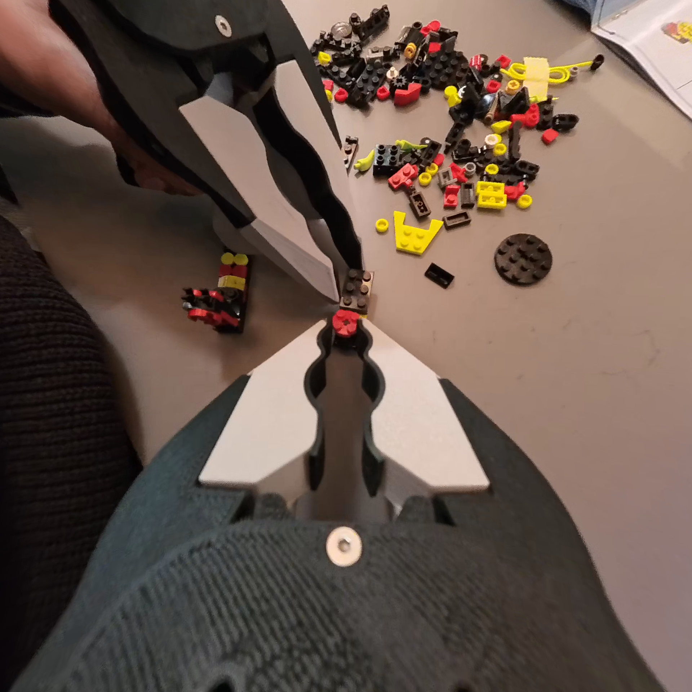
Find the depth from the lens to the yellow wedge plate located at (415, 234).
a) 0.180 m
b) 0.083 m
a
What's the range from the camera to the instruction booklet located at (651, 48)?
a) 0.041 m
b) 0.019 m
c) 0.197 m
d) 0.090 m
c
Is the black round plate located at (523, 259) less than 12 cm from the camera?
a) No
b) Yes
a
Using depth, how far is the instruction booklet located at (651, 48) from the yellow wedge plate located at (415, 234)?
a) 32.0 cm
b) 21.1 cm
b
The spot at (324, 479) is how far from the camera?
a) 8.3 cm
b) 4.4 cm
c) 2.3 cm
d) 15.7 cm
d
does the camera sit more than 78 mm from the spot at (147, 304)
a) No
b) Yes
b
